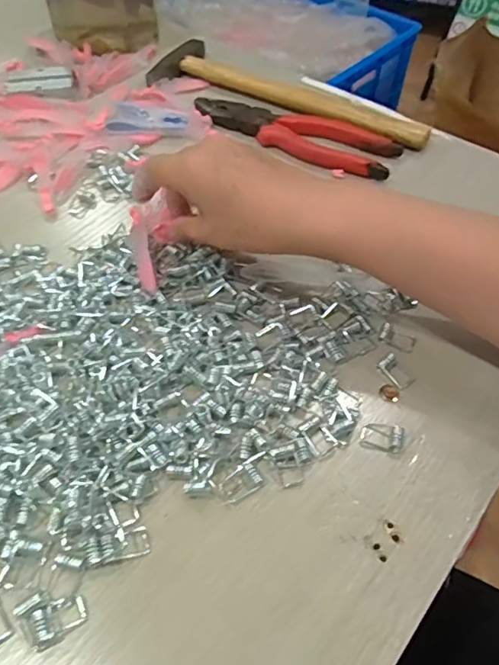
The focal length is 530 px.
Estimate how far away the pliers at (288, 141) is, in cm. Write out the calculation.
Edge pixels: (194, 99), (395, 156)
True size parallel to the image plane ≈ 18.3 cm
Size in pixels = √((395 - 194)² + (156 - 99)²) = 209 px
Distance = focal length · true size / size in pixels = 530 · 18.3 / 209 = 46.4 cm
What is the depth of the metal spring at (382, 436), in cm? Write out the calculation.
Edge pixels: (360, 432), (404, 441)
True size parallel to the image plane ≈ 2.5 cm
Size in pixels = √((404 - 360)² + (441 - 432)²) = 45 px
Distance = focal length · true size / size in pixels = 530 · 2.5 / 45 = 29.4 cm
